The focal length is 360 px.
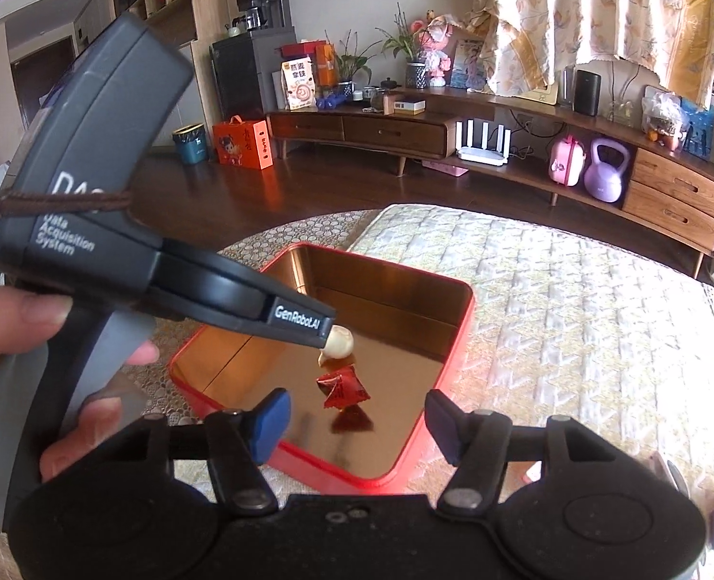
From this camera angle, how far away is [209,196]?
1878mm

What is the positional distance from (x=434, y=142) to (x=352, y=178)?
0.477 metres

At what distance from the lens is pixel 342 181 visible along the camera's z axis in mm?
1789

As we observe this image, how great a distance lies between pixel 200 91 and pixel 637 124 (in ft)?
8.943

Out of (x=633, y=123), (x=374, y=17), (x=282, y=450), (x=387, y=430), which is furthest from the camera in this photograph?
(x=374, y=17)

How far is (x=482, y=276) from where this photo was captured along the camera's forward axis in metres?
0.378

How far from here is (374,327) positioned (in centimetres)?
32.4

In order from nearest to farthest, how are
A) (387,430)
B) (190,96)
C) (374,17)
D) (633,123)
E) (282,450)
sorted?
(282,450) → (387,430) → (633,123) → (374,17) → (190,96)

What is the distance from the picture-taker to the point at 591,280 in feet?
1.178

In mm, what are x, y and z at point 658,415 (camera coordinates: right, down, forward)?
(268, 106, 216)

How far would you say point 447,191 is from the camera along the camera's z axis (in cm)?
161.7

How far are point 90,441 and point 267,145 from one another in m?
2.180

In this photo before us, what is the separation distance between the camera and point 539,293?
0.351 meters

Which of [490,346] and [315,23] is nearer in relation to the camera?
[490,346]

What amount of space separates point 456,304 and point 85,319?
0.854 feet

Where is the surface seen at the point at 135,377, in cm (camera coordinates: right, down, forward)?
(-22.7, 8.6, 30.7)

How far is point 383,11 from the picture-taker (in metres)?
1.494

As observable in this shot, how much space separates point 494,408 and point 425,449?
0.214 feet

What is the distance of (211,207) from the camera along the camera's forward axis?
177.0 cm

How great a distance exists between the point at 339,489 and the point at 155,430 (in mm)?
141

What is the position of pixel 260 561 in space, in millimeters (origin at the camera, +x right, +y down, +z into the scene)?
(-14, 38, 39)

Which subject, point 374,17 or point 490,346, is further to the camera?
point 374,17

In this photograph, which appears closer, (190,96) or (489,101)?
(489,101)
